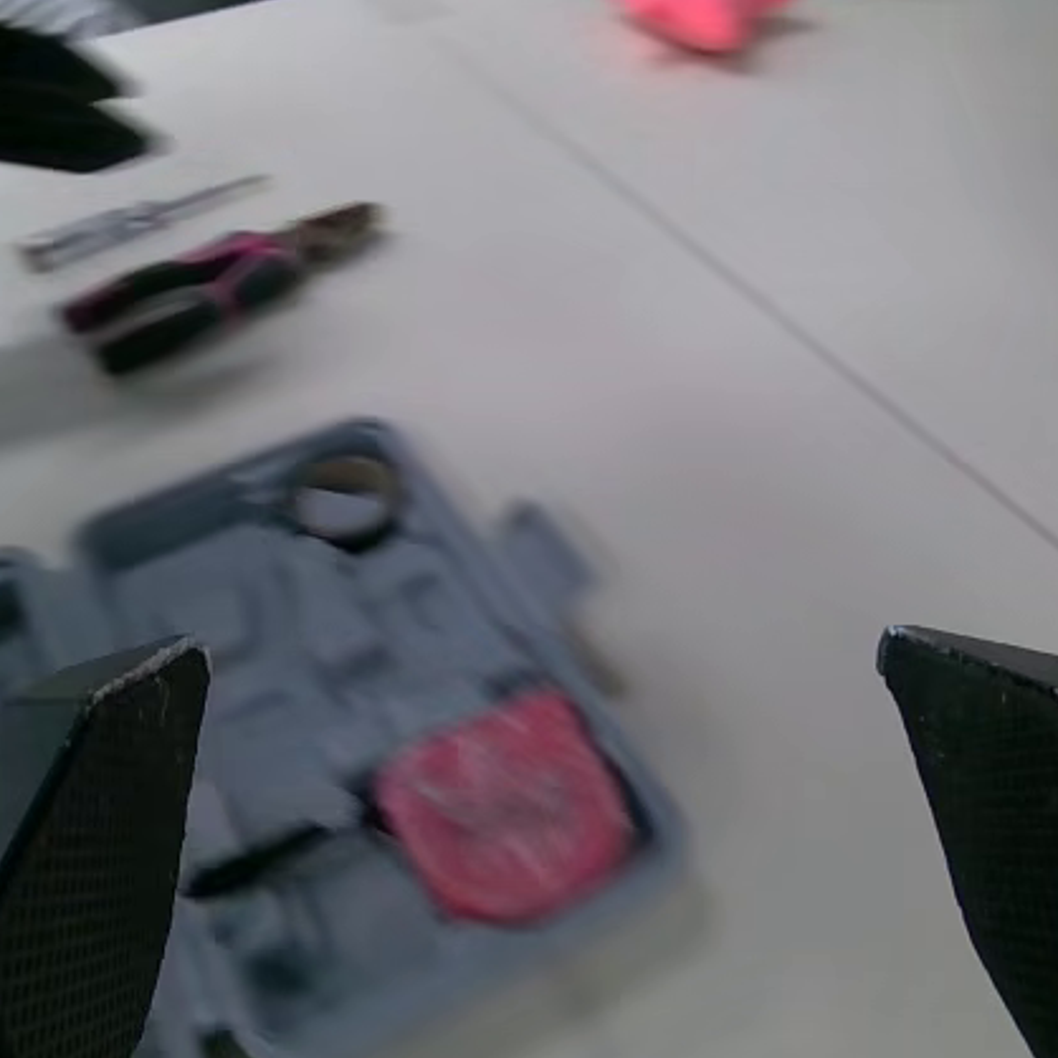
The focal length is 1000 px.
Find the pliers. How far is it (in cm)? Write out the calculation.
Pixel: (163, 307)
Endpoints: (84, 343), (378, 208)
Apparent size = sqrt((378 - 84)^2 + (343 - 208)^2) = 324 px
True size: about 14.8 cm
Depth = focal length * true size / apparent size = 1000 * 14.8 / 324 = 45.7 cm
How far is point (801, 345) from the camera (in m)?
0.401
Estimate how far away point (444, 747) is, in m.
0.266
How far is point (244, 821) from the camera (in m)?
0.266
